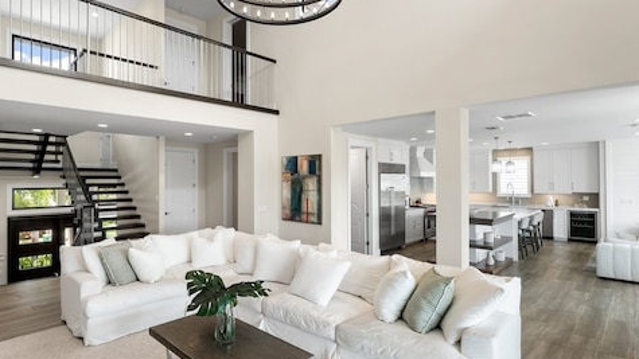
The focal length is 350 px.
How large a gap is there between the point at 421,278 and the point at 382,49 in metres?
3.45

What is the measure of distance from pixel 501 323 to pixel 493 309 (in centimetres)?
10

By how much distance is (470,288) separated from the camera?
9.28 feet

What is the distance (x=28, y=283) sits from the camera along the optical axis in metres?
5.20

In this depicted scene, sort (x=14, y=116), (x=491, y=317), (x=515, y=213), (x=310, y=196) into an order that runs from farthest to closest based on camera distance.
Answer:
(x=515, y=213), (x=310, y=196), (x=14, y=116), (x=491, y=317)

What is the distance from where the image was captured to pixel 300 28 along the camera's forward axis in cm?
625

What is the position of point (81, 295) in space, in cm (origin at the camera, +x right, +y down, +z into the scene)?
(-243, 118, 334)

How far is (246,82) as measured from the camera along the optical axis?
275 inches

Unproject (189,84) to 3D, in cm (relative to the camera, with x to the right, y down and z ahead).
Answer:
(-300, -217, 773)

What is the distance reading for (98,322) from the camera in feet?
10.8

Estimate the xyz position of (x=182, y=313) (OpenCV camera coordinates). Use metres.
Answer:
(-1.62, 1.57, 3.97)

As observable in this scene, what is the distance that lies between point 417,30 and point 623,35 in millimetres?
2060

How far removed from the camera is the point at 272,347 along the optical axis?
254 cm

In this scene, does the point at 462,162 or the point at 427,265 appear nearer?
the point at 427,265

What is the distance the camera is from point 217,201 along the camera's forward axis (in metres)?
8.05

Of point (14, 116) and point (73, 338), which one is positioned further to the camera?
point (14, 116)

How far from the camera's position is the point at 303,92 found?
6.28 m

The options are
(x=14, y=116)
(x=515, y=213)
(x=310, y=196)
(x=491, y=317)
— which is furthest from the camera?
(x=515, y=213)

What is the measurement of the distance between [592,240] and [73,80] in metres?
11.4

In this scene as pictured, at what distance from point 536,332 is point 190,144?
7.05 metres

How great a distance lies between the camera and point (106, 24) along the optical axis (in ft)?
26.8

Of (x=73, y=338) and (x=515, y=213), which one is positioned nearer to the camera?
(x=73, y=338)

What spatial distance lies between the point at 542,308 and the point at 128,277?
5.05 m
